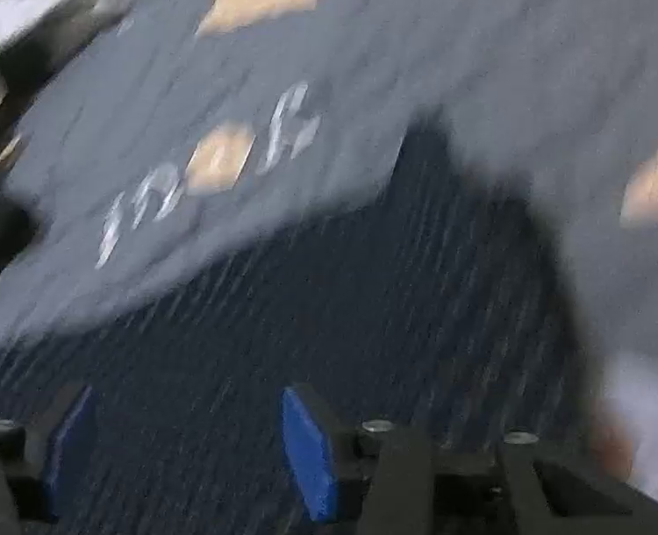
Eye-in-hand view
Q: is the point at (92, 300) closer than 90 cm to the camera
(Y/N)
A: Y.
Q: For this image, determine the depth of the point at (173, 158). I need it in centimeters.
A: About 54.9 cm.
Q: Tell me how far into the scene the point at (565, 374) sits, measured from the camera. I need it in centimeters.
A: About 23.8 cm.
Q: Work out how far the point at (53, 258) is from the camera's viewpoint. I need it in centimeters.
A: About 52.4 cm.
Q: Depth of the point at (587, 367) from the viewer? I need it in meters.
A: About 0.248 m.
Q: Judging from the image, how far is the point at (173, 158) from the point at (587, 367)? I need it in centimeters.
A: About 40.7 cm.
